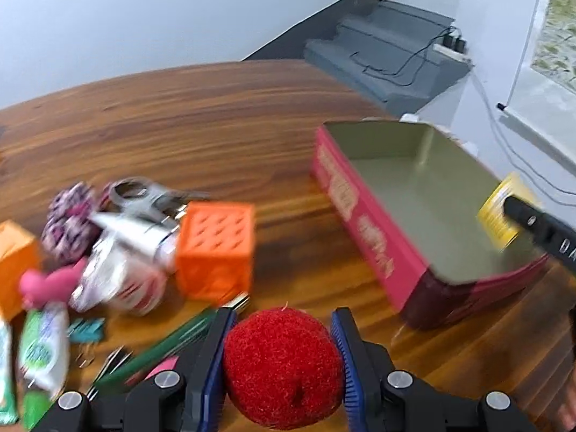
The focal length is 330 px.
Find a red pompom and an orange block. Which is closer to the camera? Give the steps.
Red pompom: at (283, 366), depth ≈ 8.3 cm
Orange block: at (214, 254), depth ≈ 21.2 cm
Comparison: 8.3 < 21.2
Closer to the camera: red pompom
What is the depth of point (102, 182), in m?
0.34
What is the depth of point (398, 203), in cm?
35.3
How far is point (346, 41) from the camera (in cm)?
174.0
